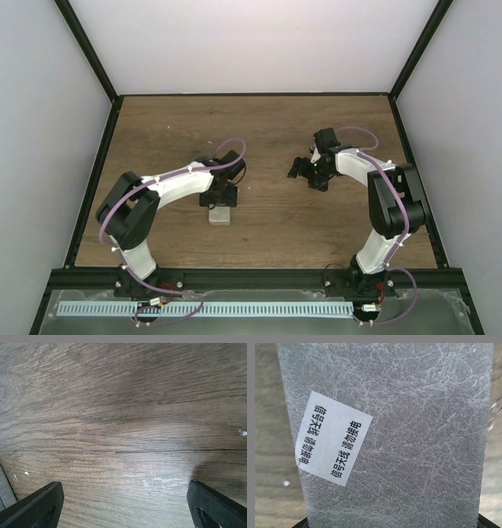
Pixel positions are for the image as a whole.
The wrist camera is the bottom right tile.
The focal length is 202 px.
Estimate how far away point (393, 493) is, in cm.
6.9
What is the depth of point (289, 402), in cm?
6.1
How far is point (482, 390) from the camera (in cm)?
6.0
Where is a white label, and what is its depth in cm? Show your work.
Position in the image: (333, 438)
Endpoints: (313, 475), (342, 403)
Apparent size = √((342 − 313)² + (475 − 403)²) = 78 px
Physical size ≈ 2.6 cm
Distance = focal length × physical size ÷ apparent size = 202 × 2.6 ÷ 78 = 6.7 cm
